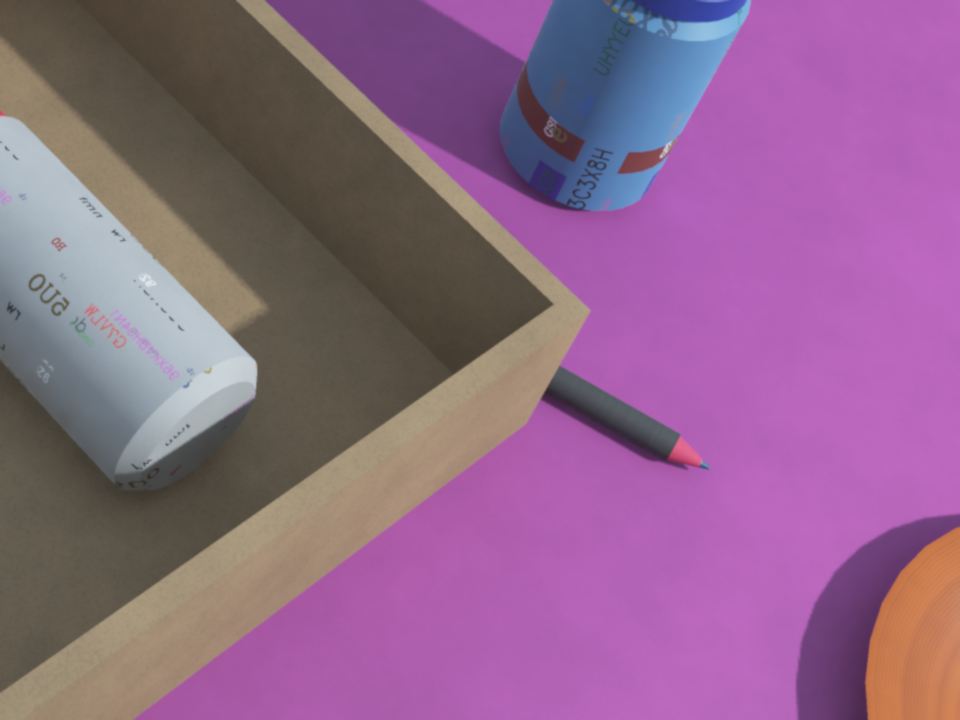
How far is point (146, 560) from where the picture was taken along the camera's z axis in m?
0.614

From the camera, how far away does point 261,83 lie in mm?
694

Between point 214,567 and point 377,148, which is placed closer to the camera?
point 214,567

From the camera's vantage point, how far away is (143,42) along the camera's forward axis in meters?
0.735

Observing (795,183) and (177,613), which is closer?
(177,613)

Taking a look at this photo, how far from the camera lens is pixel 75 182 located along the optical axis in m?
0.628

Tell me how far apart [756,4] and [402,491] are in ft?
1.255

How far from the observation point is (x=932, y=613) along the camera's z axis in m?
0.688

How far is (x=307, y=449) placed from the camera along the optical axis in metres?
0.659

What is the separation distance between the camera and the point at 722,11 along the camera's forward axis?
68.6cm

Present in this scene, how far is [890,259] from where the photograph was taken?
815 mm

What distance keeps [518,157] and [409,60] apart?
0.074 meters

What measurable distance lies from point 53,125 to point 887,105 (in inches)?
15.94

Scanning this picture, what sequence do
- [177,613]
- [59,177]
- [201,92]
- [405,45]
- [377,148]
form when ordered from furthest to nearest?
[405,45]
[201,92]
[377,148]
[59,177]
[177,613]

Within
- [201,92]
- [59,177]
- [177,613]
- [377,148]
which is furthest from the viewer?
[201,92]

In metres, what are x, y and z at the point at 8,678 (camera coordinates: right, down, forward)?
(-0.151, 0.102, 0.575)

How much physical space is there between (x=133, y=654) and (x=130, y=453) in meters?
0.083

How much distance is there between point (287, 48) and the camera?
0.673m

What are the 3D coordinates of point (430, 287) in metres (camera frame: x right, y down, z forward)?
(-0.019, -0.028, 0.683)

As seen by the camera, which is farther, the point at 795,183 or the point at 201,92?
the point at 795,183

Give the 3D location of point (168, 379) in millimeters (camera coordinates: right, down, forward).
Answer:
(-101, 6, 585)

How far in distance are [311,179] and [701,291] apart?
17.9 cm

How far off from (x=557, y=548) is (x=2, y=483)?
20.2 cm
